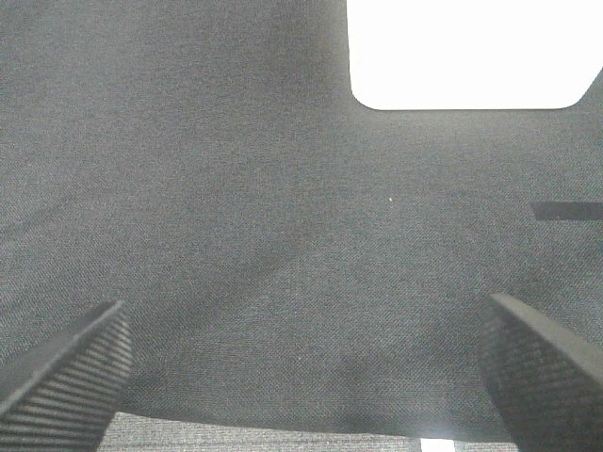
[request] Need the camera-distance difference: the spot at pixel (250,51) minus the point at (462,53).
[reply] 12.0 centimeters
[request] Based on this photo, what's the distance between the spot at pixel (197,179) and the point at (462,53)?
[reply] 23.7 centimeters
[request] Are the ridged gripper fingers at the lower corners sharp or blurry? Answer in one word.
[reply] Blurry
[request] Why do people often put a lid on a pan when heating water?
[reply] A lid keeps heat and steam in, so the water boils sooner.
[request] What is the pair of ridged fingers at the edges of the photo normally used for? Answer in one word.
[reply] Gripping
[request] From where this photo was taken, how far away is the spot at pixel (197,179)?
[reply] 40.4 centimeters
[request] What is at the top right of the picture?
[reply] It is a plain, bright white object with rounded corners, only partly in view.
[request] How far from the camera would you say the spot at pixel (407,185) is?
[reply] 39.2 centimeters
